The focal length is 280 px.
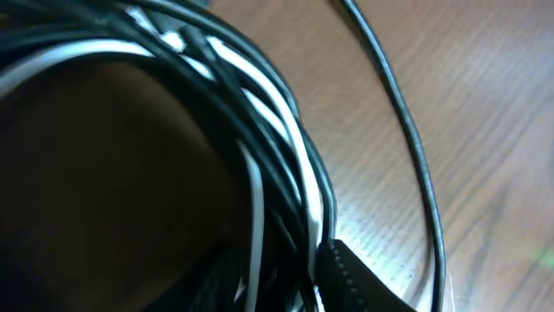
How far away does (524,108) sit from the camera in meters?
0.155

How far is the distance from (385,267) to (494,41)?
0.125 meters

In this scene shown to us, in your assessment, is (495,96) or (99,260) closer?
(99,260)

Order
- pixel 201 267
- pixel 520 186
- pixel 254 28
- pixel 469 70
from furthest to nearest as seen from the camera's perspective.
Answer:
pixel 520 186 → pixel 469 70 → pixel 254 28 → pixel 201 267

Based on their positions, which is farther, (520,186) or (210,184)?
(520,186)

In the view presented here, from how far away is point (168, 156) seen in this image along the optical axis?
0.283 feet

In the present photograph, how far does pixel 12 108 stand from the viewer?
0.071m

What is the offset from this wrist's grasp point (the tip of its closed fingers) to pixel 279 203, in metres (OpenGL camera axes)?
(0.001, 0.018, 0.000)

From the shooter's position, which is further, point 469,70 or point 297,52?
point 469,70

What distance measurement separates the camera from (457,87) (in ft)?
0.438

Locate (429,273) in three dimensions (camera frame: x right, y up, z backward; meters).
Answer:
(0.075, -0.058, -0.138)

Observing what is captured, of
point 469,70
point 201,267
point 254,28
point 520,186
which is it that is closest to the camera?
point 201,267

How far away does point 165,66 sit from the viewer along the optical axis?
0.262 ft

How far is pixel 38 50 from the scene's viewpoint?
0.070 meters

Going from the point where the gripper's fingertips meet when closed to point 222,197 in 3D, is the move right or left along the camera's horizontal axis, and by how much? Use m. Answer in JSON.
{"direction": "left", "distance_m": 0.018}

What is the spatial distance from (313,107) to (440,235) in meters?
0.092

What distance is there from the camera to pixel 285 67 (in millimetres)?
99

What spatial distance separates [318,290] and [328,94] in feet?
0.233

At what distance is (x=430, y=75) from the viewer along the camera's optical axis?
12.6 cm

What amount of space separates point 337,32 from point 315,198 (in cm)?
6.2

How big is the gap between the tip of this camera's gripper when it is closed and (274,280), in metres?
0.013

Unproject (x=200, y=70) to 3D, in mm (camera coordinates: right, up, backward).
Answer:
(-23, 25, -83)

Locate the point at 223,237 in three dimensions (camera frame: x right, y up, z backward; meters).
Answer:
(-0.019, -0.027, -0.096)

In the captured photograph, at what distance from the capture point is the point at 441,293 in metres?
0.143

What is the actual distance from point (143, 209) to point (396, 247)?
0.107m

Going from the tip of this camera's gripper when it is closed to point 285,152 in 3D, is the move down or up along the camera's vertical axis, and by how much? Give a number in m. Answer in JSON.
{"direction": "up", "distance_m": 0.035}
